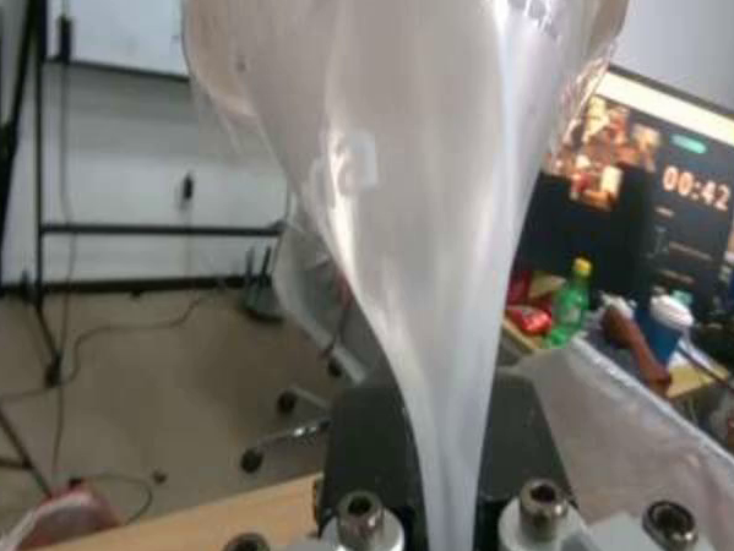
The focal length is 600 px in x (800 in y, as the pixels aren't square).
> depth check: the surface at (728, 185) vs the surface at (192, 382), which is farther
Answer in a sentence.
In this photo, of the surface at (728, 185) and the surface at (192, 382), the more distant one is the surface at (192, 382).
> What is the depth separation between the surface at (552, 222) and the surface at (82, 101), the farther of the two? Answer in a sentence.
With the surface at (552, 222) set to zero depth, the surface at (82, 101) sits at 0.99 meters.
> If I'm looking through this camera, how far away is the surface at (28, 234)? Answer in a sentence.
Measured from the camera, the surface at (28, 234) is 2.37 meters away.
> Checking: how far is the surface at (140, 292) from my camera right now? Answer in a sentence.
In camera coordinates, the surface at (140, 292) has a depth of 2.67 meters.
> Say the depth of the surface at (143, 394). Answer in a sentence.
The distance between the lens and the surface at (143, 394) is 2.10 meters.
